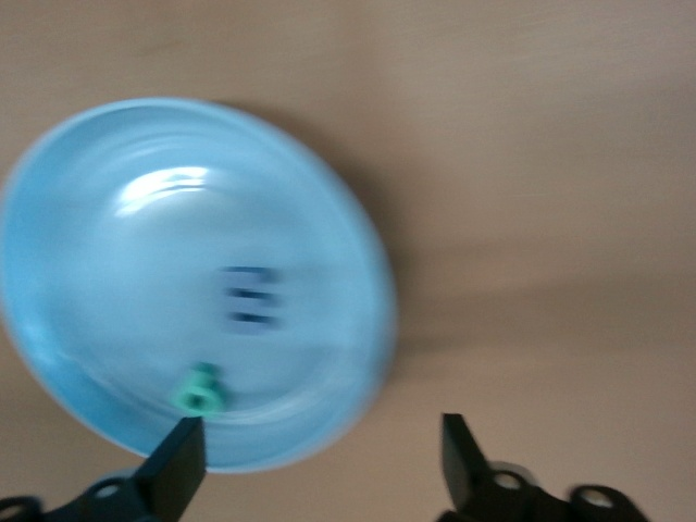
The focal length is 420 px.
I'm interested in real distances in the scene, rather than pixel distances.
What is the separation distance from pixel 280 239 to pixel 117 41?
0.381ft

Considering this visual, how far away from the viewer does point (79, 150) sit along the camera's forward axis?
0.639ft

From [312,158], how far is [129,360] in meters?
0.157

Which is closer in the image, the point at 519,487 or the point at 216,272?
the point at 519,487

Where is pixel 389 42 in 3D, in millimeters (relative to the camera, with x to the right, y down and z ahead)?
(17, -96, 181)

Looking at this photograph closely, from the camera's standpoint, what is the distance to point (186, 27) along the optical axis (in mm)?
186

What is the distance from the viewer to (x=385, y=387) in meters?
0.236

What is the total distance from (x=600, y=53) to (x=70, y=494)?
1.325ft

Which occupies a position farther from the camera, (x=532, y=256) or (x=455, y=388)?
(x=455, y=388)

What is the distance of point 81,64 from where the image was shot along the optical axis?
196 mm

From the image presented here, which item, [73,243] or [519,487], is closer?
[519,487]

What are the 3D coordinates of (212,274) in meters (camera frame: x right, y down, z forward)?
(-0.072, 0.005, 0.219)

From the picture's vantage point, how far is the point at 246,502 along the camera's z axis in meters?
0.275

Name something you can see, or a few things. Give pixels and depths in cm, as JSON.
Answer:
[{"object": "blue plate", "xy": [121, 206], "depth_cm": 21.1}]

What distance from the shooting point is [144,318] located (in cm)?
23.1

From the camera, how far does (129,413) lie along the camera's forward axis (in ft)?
0.805

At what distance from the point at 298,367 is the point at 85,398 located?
12.5 centimetres

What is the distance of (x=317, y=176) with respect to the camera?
0.601 ft
